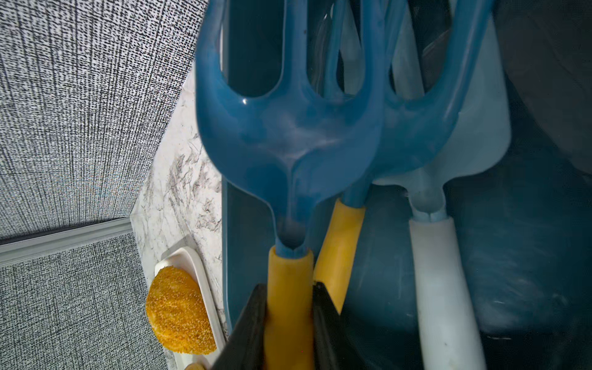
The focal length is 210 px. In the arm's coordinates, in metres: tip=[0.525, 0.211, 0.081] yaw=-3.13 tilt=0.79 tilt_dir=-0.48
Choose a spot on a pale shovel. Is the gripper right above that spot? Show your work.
Pale shovel: at (442, 288)
Where the gripper would land: (329, 267)
Offset right in the image ≈ 0.052 m
Offset up in the image ≈ 0.005 m (measured parallel to the ground, though from here the point appears below the landing spot)
Image right, in the arm's axes = (cos(yaw), sin(yaw)) = (cos(-3.13), sin(-3.13)) = (-1.000, -0.012)
Image up, in the arm's axes = (-sin(yaw), cos(yaw)) = (0.012, -1.000)
Move = offset right × image right + offset up × image up = 0.052 × (-1.000, -0.012) + 0.005 × (0.012, -1.000) = (-0.052, -0.006) m
Target = tip + move = (0.525, 0.211) + (-0.052, -0.006) = (0.473, 0.205) m
Length of the move = √((-0.052)² + (-0.006)²) = 0.052 m
Lined up (within 0.02 m)? 0.052 ≥ 0.02, so no
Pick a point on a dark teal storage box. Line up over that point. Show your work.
Dark teal storage box: at (529, 223)
Where the gripper would land: (329, 267)
Offset right in the image ≈ 0.076 m
Offset up in the image ≈ 0.035 m
Image right, in the arm's axes = (cos(yaw), sin(yaw)) = (cos(-3.13), sin(-3.13)) = (-1.000, -0.012)
Image up, in the arm's axes = (-sin(yaw), cos(yaw)) = (0.012, -1.000)
Move = offset right × image right + offset up × image up = 0.076 × (-1.000, -0.012) + 0.035 × (0.012, -1.000) = (-0.076, -0.036) m
Target = tip + move = (0.525, 0.211) + (-0.076, -0.036) = (0.449, 0.175) m
Length of the move = √((-0.076)² + (-0.036)²) = 0.084 m
Already lined up (within 0.02 m)? 0.084 ≥ 0.02, so no
